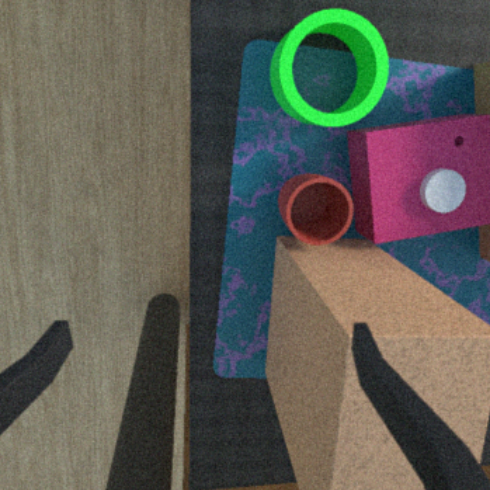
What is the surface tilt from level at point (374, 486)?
0°
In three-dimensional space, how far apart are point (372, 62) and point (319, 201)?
14.1 centimetres
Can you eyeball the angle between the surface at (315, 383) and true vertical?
0°
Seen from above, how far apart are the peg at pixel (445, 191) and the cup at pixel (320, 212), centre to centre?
11.9 centimetres
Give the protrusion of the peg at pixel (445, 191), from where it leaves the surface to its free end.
1.0 centimetres
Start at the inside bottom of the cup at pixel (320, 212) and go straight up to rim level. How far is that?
5.7 centimetres
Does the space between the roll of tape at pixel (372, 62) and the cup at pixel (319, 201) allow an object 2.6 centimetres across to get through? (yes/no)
yes
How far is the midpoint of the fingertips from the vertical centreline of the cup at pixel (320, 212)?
10.6 centimetres
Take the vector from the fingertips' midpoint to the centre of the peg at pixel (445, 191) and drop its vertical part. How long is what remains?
22.4 centimetres
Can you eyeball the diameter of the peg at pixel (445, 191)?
3.9 centimetres
